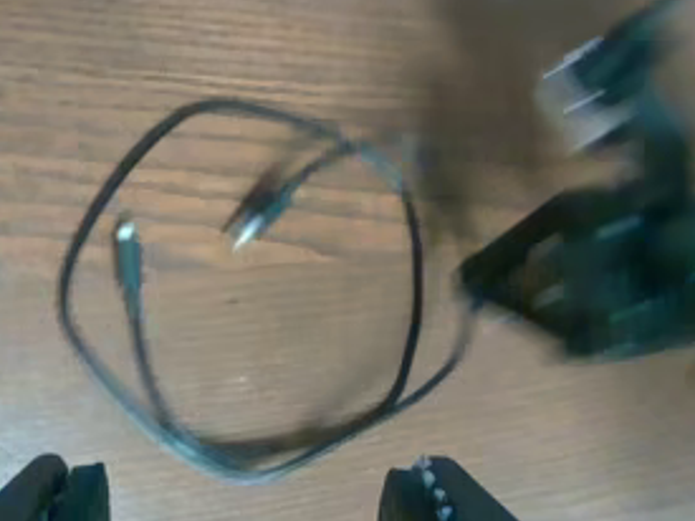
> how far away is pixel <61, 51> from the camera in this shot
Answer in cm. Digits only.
35.1
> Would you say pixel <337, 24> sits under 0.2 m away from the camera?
No.
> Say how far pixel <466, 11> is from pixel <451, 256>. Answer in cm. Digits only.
14.1
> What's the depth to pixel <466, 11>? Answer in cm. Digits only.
47.1
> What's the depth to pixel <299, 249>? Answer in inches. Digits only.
16.0
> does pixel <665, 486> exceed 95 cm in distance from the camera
No.
